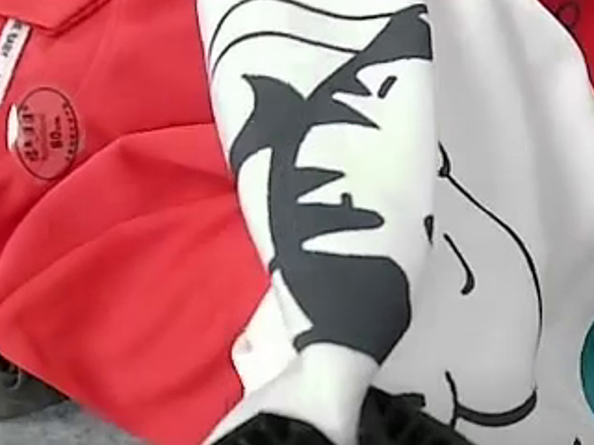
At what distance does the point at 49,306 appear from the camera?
1.138 feet

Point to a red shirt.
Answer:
(93,253)

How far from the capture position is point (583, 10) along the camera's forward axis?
0.381 meters

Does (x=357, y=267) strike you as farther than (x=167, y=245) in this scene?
No

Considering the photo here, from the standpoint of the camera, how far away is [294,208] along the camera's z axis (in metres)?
0.145

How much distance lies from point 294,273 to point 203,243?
213mm

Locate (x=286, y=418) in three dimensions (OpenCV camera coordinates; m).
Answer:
(-0.002, 0.028, 0.121)

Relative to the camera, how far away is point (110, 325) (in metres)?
0.348

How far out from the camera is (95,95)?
37.2 cm

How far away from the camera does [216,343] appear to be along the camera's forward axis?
0.338m

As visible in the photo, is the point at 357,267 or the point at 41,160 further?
the point at 41,160

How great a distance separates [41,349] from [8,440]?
0.060 meters

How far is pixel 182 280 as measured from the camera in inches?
13.63

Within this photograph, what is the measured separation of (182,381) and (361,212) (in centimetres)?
21.4

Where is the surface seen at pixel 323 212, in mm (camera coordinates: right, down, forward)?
(5, -2, 144)

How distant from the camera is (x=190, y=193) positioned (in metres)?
0.354

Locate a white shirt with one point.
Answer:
(444, 253)

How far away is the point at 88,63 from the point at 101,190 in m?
0.060
